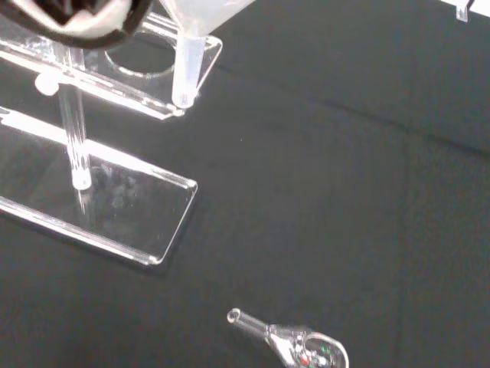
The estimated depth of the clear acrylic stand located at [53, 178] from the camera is 445 mm.
